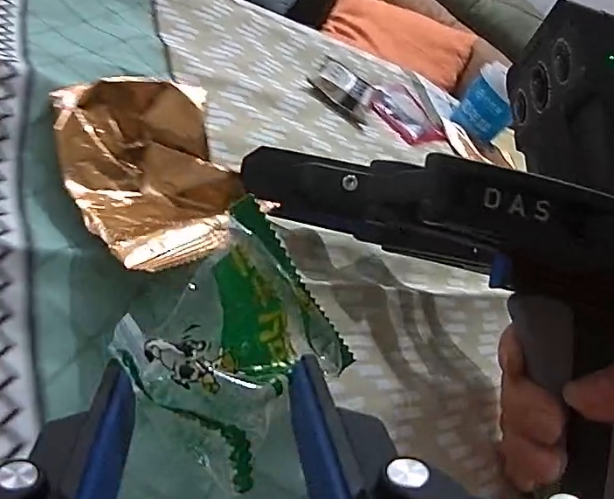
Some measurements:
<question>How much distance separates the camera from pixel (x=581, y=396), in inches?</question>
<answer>I'd estimate 6.2 inches.</answer>
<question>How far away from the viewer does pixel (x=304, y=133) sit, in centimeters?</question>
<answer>It's 27.5 centimeters away.</answer>
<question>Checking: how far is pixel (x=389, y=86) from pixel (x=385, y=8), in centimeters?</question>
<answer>Estimated: 103.6 centimeters.</answer>
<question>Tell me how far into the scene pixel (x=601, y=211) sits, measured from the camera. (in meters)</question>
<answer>Estimated at 0.133 meters.</answer>
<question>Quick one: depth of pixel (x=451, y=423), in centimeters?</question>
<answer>20.7 centimeters, roughly.</answer>
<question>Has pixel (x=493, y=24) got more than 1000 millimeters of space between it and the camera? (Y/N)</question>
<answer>Y</answer>
